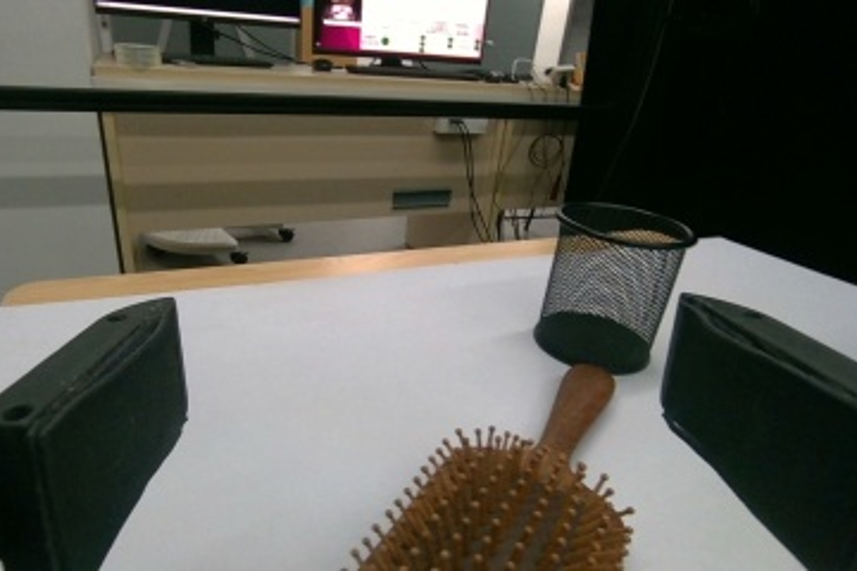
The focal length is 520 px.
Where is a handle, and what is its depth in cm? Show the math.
Location: (584, 388)
Endpoints: (556, 398), (596, 418)
Size in pixels = √((596 - 556)² + (418 - 398)²) = 45 px
Actual size ≈ 2.4 cm
Depth = focal length · actual size / size in pixels = 520 · 2.4 / 45 = 27.7 cm
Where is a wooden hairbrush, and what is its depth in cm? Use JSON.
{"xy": [501, 510], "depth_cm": 19.4}
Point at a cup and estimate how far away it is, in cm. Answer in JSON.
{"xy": [622, 243], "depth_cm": 31.7}
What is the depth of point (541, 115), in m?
1.339
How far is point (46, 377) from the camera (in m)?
0.065
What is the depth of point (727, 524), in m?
0.238
